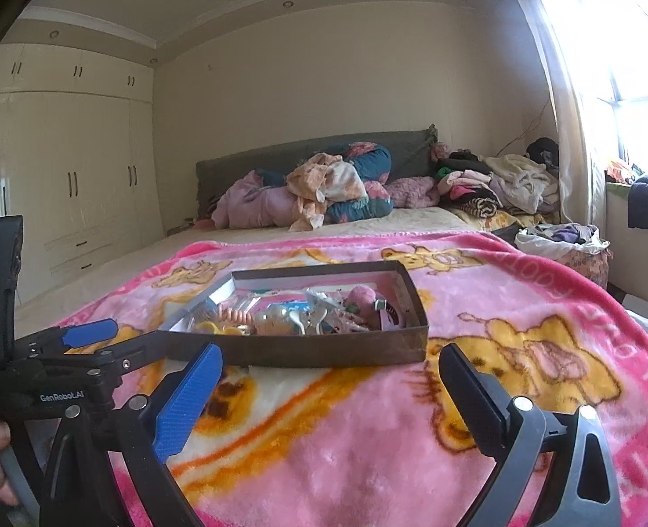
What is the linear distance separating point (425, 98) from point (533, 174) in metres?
1.188

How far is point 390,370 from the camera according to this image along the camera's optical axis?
22.9cm

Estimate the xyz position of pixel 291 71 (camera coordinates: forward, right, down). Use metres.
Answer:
(2.061, -0.316, -1.810)

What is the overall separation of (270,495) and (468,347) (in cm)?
22.3

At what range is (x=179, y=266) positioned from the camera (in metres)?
0.729

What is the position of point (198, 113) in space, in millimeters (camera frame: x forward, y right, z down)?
(2303, -1324, -1588)

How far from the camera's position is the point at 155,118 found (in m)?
2.376

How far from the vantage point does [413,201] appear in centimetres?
159.5

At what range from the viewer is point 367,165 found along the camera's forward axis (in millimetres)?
1400

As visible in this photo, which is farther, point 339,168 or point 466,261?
point 339,168

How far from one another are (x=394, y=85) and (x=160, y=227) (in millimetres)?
2876

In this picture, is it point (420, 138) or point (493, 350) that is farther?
point (420, 138)

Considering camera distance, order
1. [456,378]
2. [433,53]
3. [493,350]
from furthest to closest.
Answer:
1. [433,53]
2. [493,350]
3. [456,378]

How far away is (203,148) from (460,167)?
7.782ft

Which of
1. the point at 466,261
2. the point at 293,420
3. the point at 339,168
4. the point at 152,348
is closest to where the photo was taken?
the point at 152,348

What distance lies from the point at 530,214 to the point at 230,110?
268.5cm

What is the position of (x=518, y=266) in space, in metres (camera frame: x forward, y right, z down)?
(0.393, 0.349, 0.002)

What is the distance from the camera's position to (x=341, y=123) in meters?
2.149

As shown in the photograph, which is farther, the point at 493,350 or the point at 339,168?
the point at 339,168

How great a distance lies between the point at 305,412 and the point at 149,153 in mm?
3304

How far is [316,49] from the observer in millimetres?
1954

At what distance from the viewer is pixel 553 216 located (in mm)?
1206

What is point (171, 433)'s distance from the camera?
0.062 m
